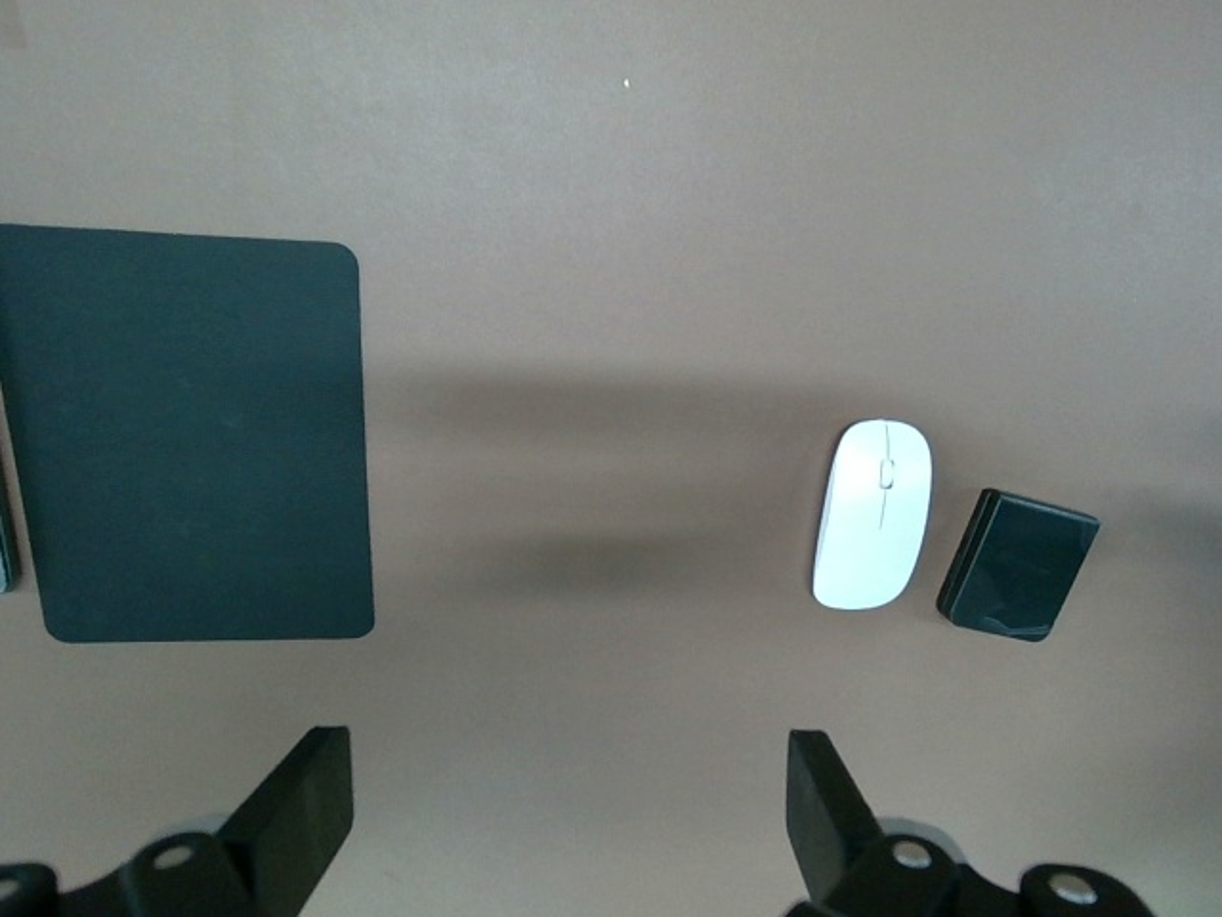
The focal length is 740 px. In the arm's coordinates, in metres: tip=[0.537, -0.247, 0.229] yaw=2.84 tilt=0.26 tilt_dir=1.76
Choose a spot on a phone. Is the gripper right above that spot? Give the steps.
Phone: pixel (1020, 564)
Where the gripper would land: (539, 445)
Offset right in the picture ≈ 0.280 m
Offset up in the picture ≈ -0.086 m
Picture right, in the arm's axes = (cos(yaw), sin(yaw)) = (cos(2.84), sin(2.84)) = (-0.955, 0.297)
Picture up, in the arm's axes = (-sin(yaw), cos(yaw)) = (-0.297, -0.955)
Move = offset right × picture right + offset up × picture up = 0.280 × (-0.955, 0.297) + (-0.086) × (-0.297, -0.955) = (-0.242, 0.165) m
New position = tip + move = (0.537, -0.247) + (-0.242, 0.165) = (0.295, -0.082) m
Length of the move = √((-0.242)² + 0.165²) = 0.293 m
Lined up (within 0.02 m)? 0.293 ≥ 0.02, so no
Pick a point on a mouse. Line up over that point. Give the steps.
Mouse: pixel (877, 514)
Where the gripper would land: (539, 445)
Offset right in the picture ≈ 0.179 m
Offset up in the picture ≈ -0.043 m
Picture right, in the arm's axes = (cos(yaw), sin(yaw)) = (cos(2.84), sin(2.84)) = (-0.955, 0.297)
Picture up, in the arm's axes = (-sin(yaw), cos(yaw)) = (-0.297, -0.955)
Move = offset right × picture right + offset up × picture up = 0.179 × (-0.955, 0.297) + (-0.043) × (-0.297, -0.955) = (-0.158, 0.094) m
New position = tip + move = (0.537, -0.247) + (-0.158, 0.094) = (0.379, -0.153) m
Length of the move = √((-0.158)² + 0.094²) = 0.184 m
Lined up before moving (within 0.02 m)? 0.184 ≥ 0.02, so no
